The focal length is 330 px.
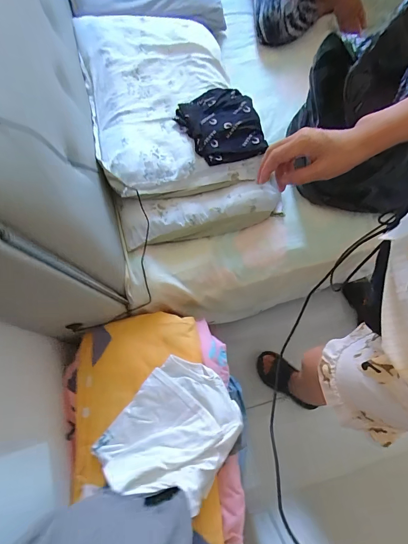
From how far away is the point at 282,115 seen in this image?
1004 mm

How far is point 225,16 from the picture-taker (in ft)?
3.798

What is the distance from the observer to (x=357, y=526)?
0.949 metres

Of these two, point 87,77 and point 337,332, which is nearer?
point 87,77

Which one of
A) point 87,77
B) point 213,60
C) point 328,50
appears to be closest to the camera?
point 328,50

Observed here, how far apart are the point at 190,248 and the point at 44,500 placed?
57.3cm

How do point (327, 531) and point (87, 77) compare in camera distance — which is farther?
point (327, 531)

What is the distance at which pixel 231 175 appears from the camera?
809mm

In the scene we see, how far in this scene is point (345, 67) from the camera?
0.636 m

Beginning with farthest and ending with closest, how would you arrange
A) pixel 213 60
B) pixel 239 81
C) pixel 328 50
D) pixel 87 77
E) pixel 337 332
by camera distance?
pixel 337 332 > pixel 239 81 > pixel 213 60 > pixel 87 77 > pixel 328 50

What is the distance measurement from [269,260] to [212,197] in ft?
0.727

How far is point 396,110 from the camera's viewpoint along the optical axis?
14.99 inches

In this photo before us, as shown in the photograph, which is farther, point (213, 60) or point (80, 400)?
point (213, 60)

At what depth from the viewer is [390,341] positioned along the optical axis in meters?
0.368

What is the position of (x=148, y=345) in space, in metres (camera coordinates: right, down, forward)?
(-0.129, 0.170, 0.754)

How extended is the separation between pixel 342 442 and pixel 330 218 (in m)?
0.806

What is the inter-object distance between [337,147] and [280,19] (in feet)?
3.011

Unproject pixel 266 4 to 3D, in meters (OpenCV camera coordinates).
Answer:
(0.192, -0.822, 0.998)

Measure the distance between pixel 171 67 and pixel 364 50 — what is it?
56.5 cm

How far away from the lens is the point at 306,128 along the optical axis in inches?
15.89

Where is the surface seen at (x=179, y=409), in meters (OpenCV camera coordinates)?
(-0.052, 0.294, 0.698)

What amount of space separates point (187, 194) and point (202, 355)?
0.387 m

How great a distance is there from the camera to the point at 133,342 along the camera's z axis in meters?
0.766
